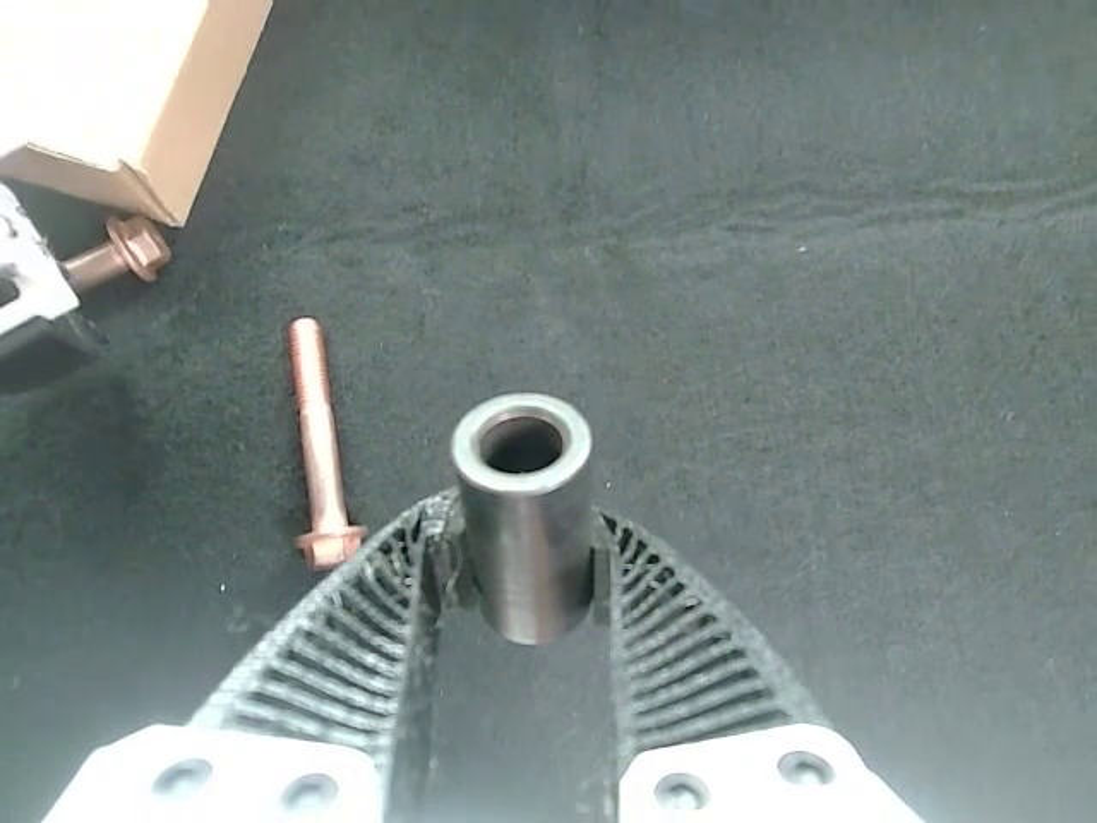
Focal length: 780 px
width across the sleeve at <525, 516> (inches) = 0.7
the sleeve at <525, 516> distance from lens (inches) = 4.1
